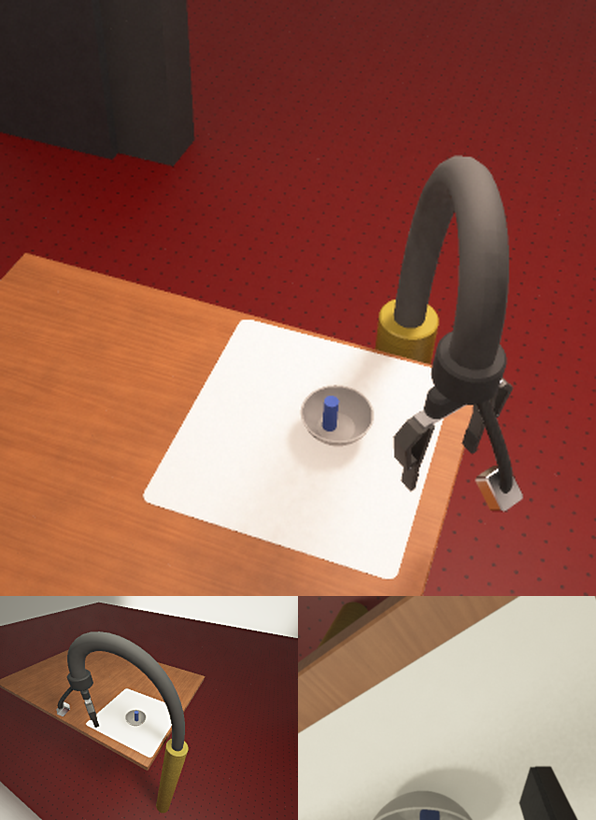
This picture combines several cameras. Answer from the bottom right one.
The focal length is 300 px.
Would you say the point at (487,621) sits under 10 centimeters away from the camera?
no
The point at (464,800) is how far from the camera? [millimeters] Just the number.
292
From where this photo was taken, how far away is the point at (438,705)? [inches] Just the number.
8.6
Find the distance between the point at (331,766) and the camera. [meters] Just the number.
0.254
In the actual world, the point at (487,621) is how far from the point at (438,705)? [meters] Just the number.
0.068
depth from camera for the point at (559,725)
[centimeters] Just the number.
23.6
